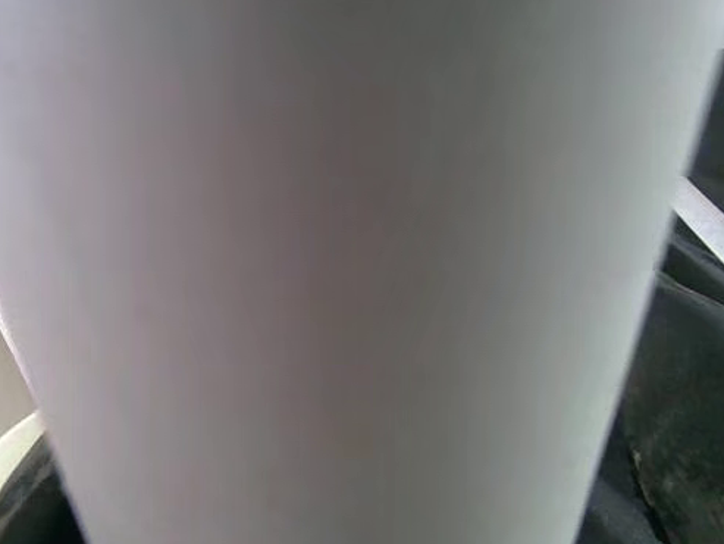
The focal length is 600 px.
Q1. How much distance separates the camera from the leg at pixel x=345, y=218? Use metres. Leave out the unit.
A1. 0.05

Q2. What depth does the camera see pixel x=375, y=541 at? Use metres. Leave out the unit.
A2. 0.06

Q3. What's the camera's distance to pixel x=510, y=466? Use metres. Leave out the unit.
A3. 0.06

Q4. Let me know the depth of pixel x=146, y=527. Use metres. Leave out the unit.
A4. 0.06

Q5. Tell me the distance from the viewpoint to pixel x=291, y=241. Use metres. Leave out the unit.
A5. 0.05

